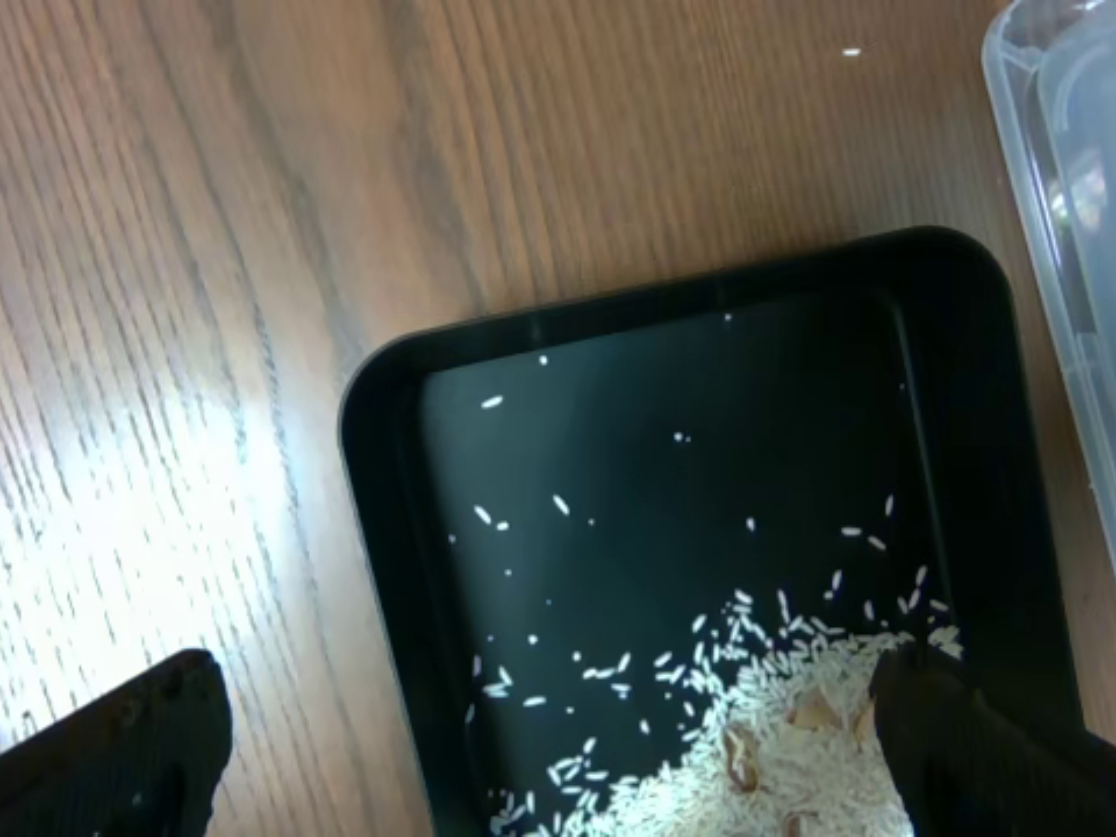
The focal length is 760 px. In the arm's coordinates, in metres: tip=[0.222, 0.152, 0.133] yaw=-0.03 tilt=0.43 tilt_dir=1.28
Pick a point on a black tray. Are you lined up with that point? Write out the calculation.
Black tray: at (828, 361)
Going straight down, the gripper lands at: (490, 508)
Offset right in the image ≈ 0.109 m
Offset up in the image ≈ 0.048 m
Image right, in the arm's axes = (cos(yaw), sin(yaw)) = (cos(-0.03), sin(-0.03)) = (1.000, -0.030)
Image up, in the arm's axes = (-sin(yaw), cos(yaw)) = (0.030, 1.000)
Move = offset right · image right + offset up · image up = 0.109 · (1.000, -0.030) + 0.048 · (0.030, 1.000) = (0.110, 0.045) m
New position = tip + move = (0.222, 0.152) + (0.110, 0.045) = (0.332, 0.197) m
Distance to move = √(0.110² + 0.045²) = 0.119 m
Lined up (within 0.02 m)? 0.119 ≥ 0.02, so no
